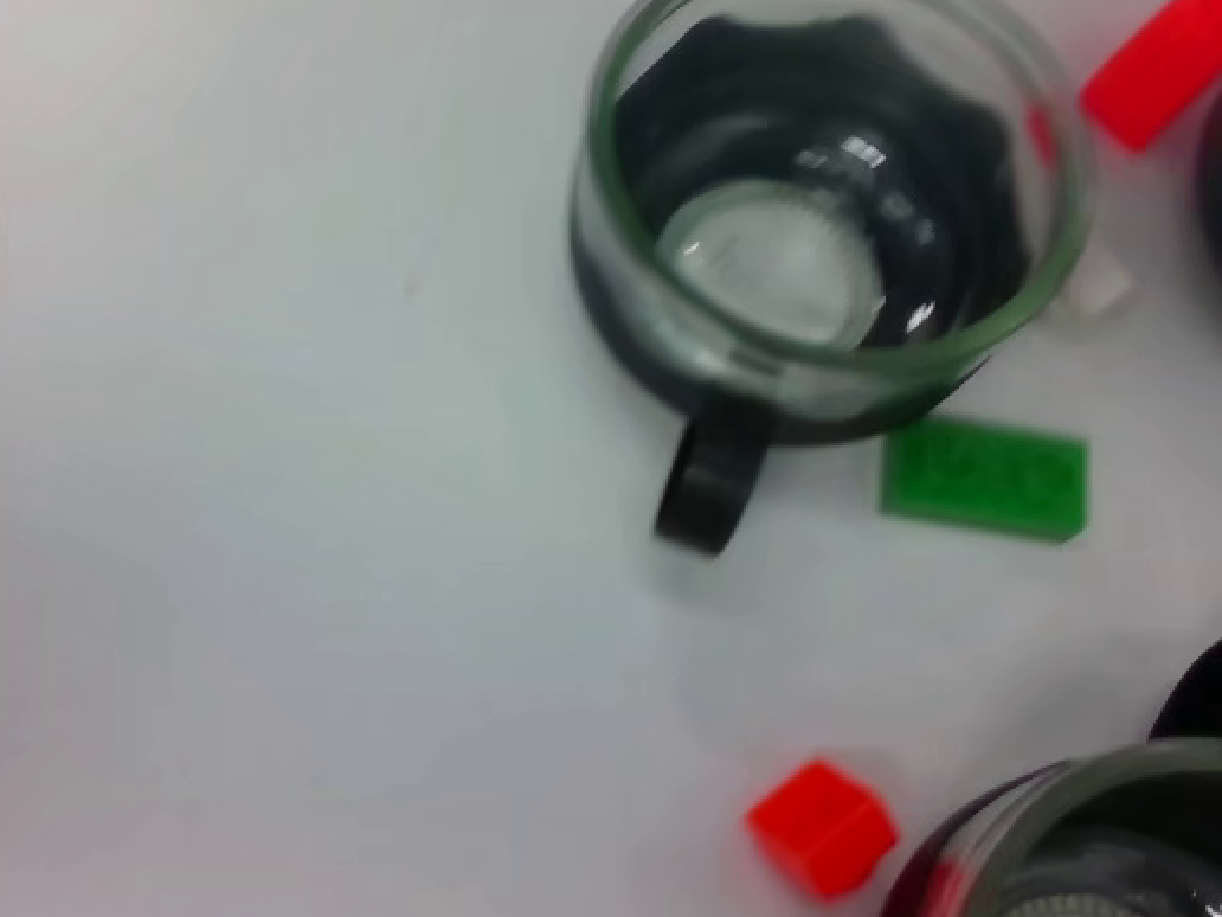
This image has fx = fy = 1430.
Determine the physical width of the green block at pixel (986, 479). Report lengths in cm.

1.9 cm

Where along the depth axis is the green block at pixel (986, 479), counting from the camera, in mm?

250 mm

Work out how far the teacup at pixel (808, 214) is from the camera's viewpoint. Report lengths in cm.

26.7 cm

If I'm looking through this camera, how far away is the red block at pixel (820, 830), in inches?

8.8 in

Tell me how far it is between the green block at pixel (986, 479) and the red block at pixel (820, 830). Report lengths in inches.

2.7 in

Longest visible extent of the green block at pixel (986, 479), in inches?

1.4 in

